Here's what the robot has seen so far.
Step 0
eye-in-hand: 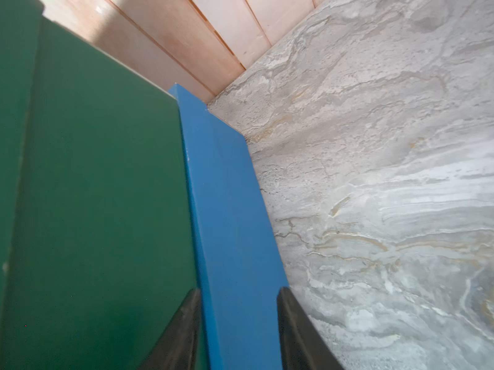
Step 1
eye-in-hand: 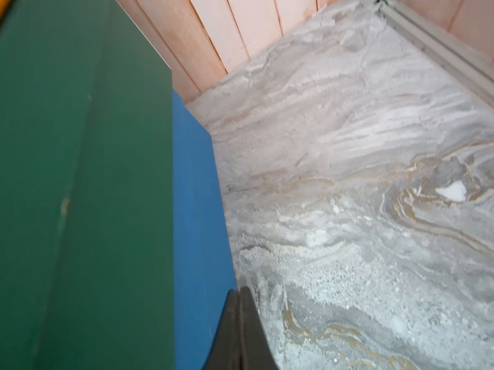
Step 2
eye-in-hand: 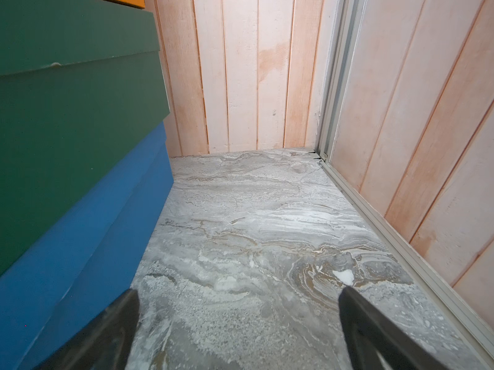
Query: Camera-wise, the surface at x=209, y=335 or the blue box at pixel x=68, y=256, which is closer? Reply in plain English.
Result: The blue box at pixel x=68, y=256 is nearer.
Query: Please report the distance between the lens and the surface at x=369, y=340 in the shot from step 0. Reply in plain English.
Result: 17.8 cm from the camera.
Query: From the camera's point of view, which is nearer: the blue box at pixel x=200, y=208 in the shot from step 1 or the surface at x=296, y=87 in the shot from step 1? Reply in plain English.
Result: It's the blue box at pixel x=200, y=208 in the shot from step 1.
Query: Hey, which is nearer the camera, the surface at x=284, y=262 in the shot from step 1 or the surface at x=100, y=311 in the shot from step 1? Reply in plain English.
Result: The nearer one is the surface at x=100, y=311 in the shot from step 1.
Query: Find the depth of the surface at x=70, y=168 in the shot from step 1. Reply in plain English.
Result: It's 9.7 cm away.
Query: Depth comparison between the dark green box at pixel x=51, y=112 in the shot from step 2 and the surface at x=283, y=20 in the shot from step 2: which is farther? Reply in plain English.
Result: Probably the surface at x=283, y=20 in the shot from step 2.
